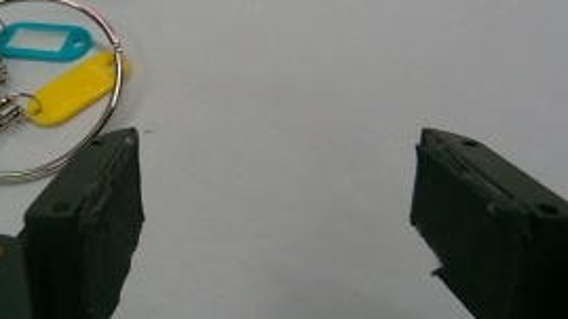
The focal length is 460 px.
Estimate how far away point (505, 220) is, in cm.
6.7
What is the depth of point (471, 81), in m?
0.187
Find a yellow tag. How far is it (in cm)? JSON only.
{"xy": [85, 83], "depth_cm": 19.8}
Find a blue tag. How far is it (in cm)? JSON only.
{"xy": [28, 41], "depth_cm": 22.0}
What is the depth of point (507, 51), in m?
0.194
